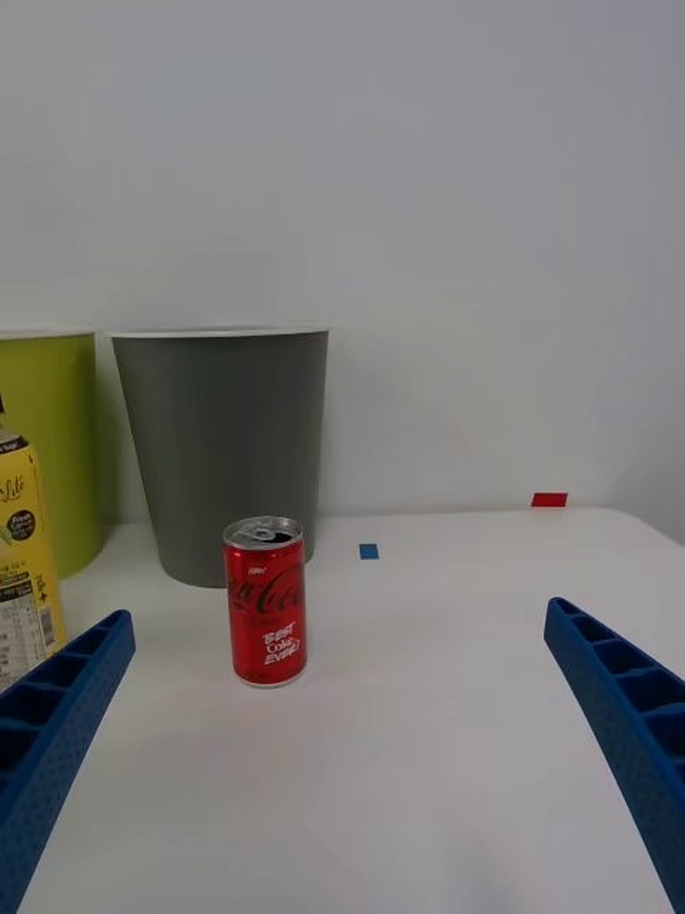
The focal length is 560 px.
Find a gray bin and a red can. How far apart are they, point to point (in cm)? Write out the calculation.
Gray bin: at (221, 443), depth: about 47.0 cm
Red can: at (264, 603), depth: about 35.9 cm
Offset across the image: about 11.7 cm
Depth offset = 47.0 - 35.9 = 11.1 cm
Total distance = sqrt(offset across the image^2 + depth offset^2) = sqrt(11.7^2 + 11.1^2) = 16.1 cm
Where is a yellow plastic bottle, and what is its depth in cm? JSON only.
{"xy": [22, 579], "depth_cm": 35.9}
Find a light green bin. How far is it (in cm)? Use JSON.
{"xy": [50, 443], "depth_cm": 49.0}
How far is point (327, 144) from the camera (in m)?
0.57
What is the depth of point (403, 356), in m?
0.65
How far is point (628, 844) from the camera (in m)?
0.27
